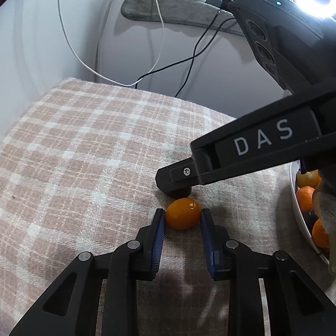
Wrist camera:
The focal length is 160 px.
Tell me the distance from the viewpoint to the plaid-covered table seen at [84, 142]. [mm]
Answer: roughly 152 mm
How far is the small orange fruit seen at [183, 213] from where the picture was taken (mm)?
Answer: roughly 115 mm
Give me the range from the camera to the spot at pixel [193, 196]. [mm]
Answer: roughly 147 mm
